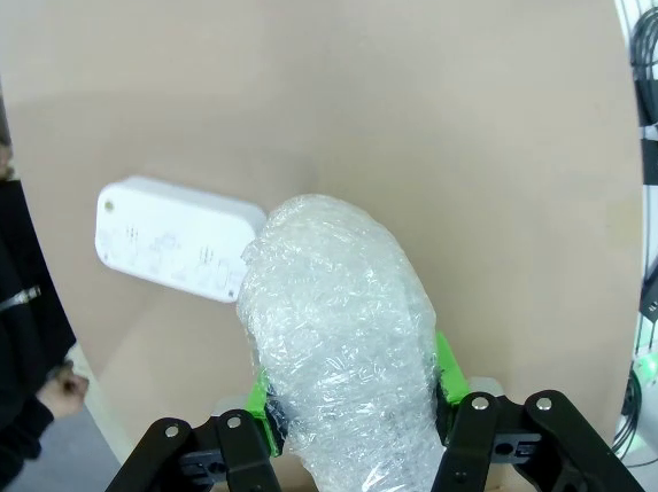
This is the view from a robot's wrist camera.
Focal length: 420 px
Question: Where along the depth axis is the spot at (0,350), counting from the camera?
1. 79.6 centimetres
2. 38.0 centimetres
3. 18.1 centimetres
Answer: 2.

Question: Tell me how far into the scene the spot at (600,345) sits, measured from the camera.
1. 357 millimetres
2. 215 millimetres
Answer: 1.

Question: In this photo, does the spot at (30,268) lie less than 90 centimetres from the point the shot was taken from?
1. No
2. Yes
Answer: 2.

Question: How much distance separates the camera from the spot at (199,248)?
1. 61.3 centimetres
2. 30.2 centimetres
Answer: 2.

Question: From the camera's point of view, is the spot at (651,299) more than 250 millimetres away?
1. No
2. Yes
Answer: 2.

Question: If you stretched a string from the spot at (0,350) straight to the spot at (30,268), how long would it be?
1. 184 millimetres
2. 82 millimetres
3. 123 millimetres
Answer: 3.

